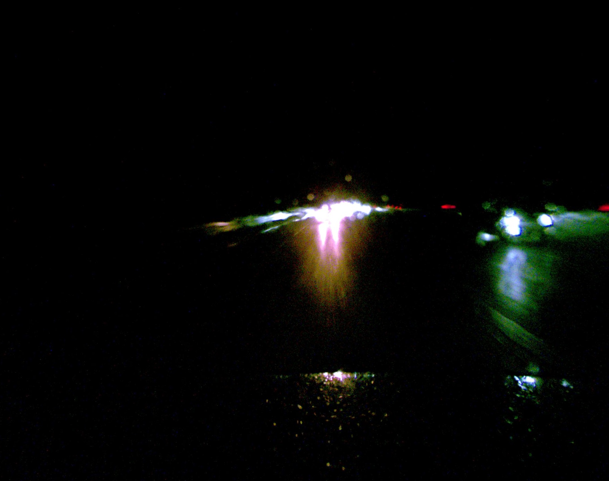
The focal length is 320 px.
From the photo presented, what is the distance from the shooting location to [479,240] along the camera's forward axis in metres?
12.7

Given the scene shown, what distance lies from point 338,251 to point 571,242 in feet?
28.5

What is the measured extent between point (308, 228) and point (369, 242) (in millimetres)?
10342

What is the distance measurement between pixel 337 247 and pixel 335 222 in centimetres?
1693

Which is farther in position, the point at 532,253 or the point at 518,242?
the point at 518,242

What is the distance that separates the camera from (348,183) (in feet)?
10.5

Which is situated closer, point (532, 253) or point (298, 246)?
point (532, 253)

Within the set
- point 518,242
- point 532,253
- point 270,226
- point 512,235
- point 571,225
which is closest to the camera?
point 532,253

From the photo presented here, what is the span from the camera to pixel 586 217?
16724 millimetres

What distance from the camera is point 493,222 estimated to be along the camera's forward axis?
1323 centimetres

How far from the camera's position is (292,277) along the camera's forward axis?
778 cm

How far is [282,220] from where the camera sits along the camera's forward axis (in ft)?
110

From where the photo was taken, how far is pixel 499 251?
989cm

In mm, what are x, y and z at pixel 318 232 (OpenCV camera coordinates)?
(915, -521, 20510)

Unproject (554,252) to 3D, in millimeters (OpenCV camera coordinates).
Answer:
(7749, 394, 9371)

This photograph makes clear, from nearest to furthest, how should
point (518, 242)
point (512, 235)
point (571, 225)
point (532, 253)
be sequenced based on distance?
point (532, 253), point (518, 242), point (512, 235), point (571, 225)

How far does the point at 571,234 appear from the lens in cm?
1349

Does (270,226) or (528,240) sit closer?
(528,240)

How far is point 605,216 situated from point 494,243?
31.5 feet

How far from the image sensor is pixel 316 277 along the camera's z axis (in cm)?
773

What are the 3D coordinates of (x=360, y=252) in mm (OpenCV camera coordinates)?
(1977, 416, 11216)

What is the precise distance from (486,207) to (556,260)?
6790mm

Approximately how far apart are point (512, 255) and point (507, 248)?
140 centimetres
